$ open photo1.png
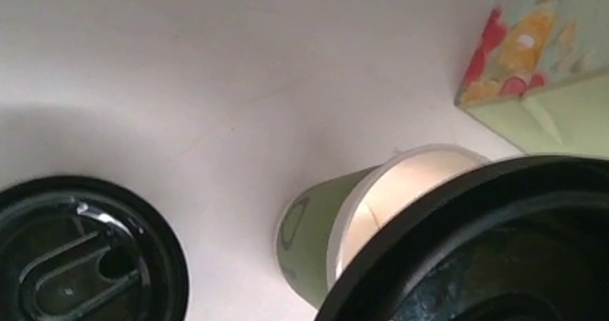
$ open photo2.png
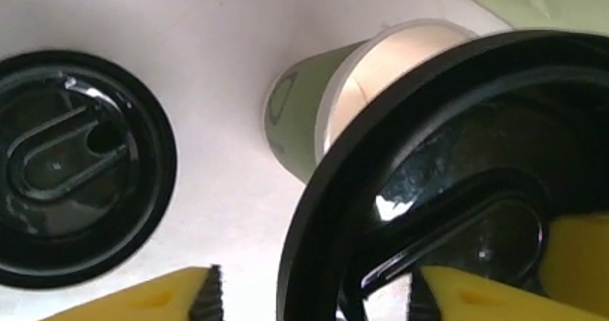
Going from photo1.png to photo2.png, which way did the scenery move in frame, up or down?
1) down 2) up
2
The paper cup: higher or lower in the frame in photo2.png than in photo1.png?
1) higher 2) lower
1
